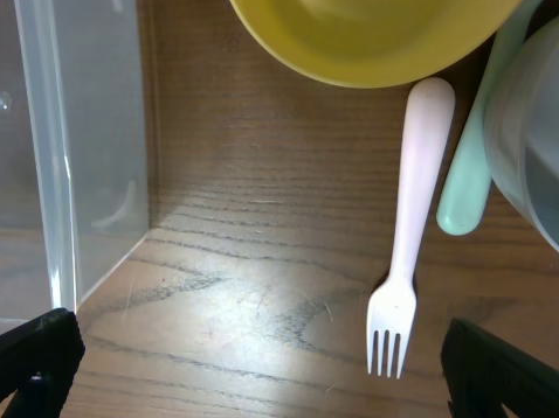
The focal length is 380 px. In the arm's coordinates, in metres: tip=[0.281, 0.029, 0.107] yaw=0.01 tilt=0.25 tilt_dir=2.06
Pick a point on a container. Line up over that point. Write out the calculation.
Container: at (16, 195)
Spot straight below the gripper: (282, 223)
Error right in the image ≈ -0.162 m
Error up in the image ≈ 0.012 m
Image right, in the arm's axes = (cos(yaw), sin(yaw)) = (cos(0.01), sin(0.01)) = (1.000, 0.010)
Image up, in the arm's axes = (-sin(yaw), cos(yaw)) = (-0.010, 1.000)
Move = error right × image right + error up × image up = -0.162 × (1.000, 0.010) + 0.012 × (-0.010, 1.000) = (-0.162, 0.010) m
Goal = tip + move = (0.281, 0.029) + (-0.162, 0.010) = (0.119, 0.039) m
Distance to move = √((-0.162)² + 0.010²) = 0.162 m
Lined up already (within 0.02 m)? 0.162 ≥ 0.02, so no
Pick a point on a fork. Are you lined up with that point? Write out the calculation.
Fork: at (391, 313)
Spot straight below the gripper: (282, 223)
Error right in the image ≈ 0.062 m
Error up in the image ≈ -0.049 m
Image right, in the arm's axes = (cos(yaw), sin(yaw)) = (cos(0.01), sin(0.01)) = (1.000, 0.010)
Image up, in the arm's axes = (-sin(yaw), cos(yaw)) = (-0.010, 1.000)
Move = error right × image right + error up × image up = 0.062 × (1.000, 0.010) + (-0.049) × (-0.010, 1.000) = (0.062, -0.048) m
Goal = tip + move = (0.281, 0.029) + (0.062, -0.048) = (0.343, -0.019) m
Distance to move = √(0.062² + (-0.048)²) = 0.078 m
Lined up (within 0.02 m)? 0.078 ≥ 0.02, so no
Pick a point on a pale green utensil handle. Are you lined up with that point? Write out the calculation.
Pale green utensil handle: at (468, 176)
Spot straight below the gripper: (282, 223)
Error right in the image ≈ 0.091 m
Error up in the image ≈ 0.029 m
Image right, in the arm's axes = (cos(yaw), sin(yaw)) = (cos(0.01), sin(0.01)) = (1.000, 0.010)
Image up, in the arm's axes = (-sin(yaw), cos(yaw)) = (-0.010, 1.000)
Move = error right × image right + error up × image up = 0.091 × (1.000, 0.010) + 0.029 × (-0.010, 1.000) = (0.091, 0.030) m
Goal = tip + move = (0.281, 0.029) + (0.091, 0.030) = (0.372, 0.059) m
Distance to move = √(0.091² + 0.030²) = 0.096 m
Lined up (within 0.02 m)? 0.096 ≥ 0.02, so no
